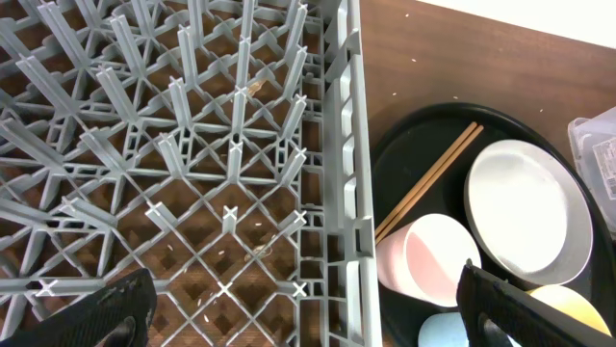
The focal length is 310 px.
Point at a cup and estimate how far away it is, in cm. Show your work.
Pixel: (424, 253)
Edges: (405, 294), (451, 218)
Size in the image = √((451 - 405)² + (294 - 218)²) = 89 px
Physical size ≈ 7.9 cm
Distance from the camera = focal length · physical size / size in the image = 310 · 7.9 / 89 = 27.5 cm
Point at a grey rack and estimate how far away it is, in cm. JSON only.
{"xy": [116, 99], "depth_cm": 27.5}
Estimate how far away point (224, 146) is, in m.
0.33
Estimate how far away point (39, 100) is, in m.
0.30
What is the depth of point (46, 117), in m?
0.30
